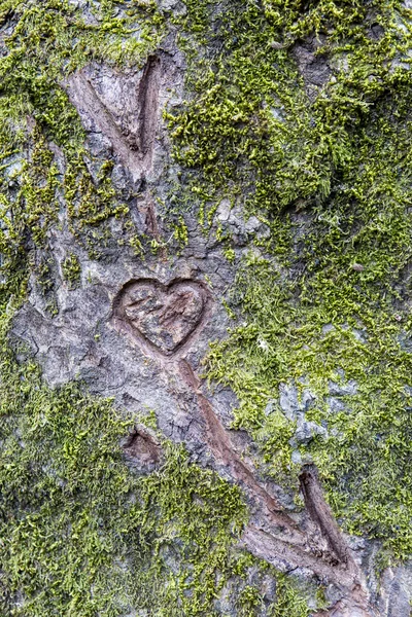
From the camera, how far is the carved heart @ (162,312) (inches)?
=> 25.9 in, roughly.
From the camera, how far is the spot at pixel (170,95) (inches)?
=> 25.2 in, roughly.
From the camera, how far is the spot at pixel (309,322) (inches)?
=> 25.6 in, roughly.
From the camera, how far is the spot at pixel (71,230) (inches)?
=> 26.1 in, roughly.
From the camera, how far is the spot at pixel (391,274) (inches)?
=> 25.1 in, roughly.
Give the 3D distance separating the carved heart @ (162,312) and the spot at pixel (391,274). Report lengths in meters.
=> approx 0.202 m
